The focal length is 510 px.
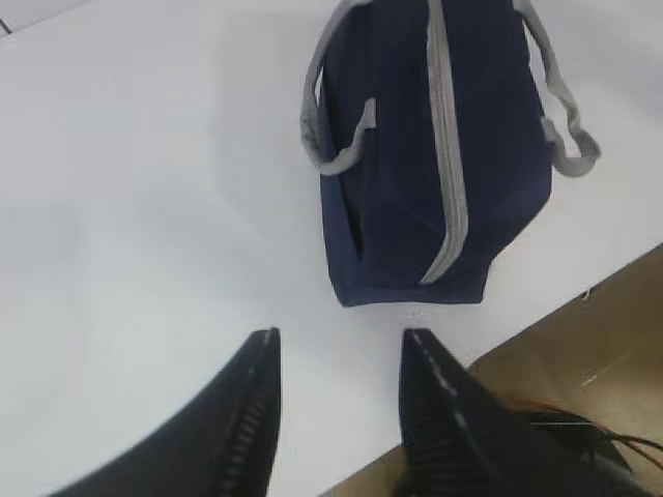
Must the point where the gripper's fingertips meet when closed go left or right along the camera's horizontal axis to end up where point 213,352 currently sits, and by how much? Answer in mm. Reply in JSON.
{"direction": "left", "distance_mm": 112}

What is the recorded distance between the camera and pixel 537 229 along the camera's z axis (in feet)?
1.757

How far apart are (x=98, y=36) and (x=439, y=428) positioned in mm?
631

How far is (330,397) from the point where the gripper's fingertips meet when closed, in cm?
36.6

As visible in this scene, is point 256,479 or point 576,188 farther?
point 576,188

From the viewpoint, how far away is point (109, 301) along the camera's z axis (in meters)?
0.488

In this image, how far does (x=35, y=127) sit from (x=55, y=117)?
22 millimetres

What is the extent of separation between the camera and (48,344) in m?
0.474

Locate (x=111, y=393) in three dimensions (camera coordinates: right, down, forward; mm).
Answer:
(-198, 146, 461)

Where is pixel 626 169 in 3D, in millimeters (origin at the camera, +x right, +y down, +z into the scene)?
(322, -68, 563)

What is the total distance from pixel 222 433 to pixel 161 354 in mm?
431

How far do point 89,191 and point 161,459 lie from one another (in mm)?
514

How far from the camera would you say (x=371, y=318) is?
0.491m

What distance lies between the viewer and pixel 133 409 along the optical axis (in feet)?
1.501

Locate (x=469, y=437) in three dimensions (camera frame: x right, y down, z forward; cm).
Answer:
(2.0, 3.0, 7.4)

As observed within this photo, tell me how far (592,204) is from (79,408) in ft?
1.780

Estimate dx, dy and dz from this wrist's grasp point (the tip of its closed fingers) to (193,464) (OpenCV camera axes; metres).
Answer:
(-0.020, -0.001, -0.053)

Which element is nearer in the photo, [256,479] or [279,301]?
[256,479]

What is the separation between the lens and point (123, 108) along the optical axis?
1.834 ft

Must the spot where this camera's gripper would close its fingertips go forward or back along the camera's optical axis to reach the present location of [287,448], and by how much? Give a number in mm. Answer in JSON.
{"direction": "forward", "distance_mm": 331}

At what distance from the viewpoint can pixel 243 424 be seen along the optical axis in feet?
0.263

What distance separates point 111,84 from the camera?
568mm

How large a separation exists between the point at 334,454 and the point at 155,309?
212mm

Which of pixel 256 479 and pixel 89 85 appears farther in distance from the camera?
pixel 89 85

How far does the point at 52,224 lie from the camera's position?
51.3cm
